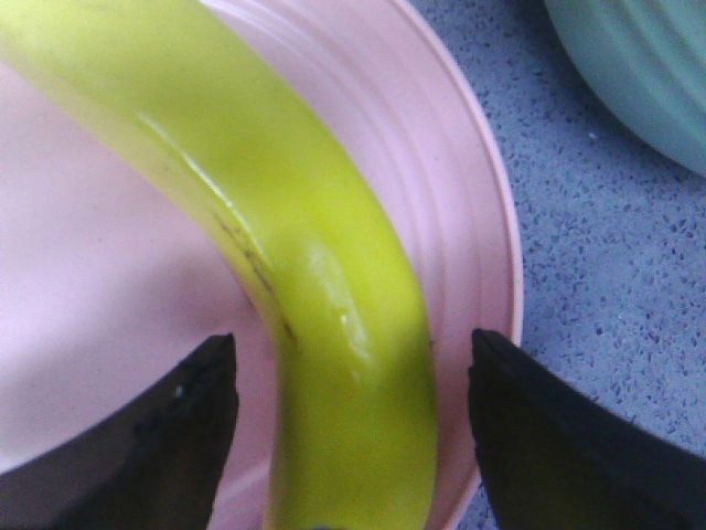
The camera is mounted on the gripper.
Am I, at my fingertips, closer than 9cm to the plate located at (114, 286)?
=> yes
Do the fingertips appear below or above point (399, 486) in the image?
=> above
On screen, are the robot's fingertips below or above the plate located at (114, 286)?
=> below
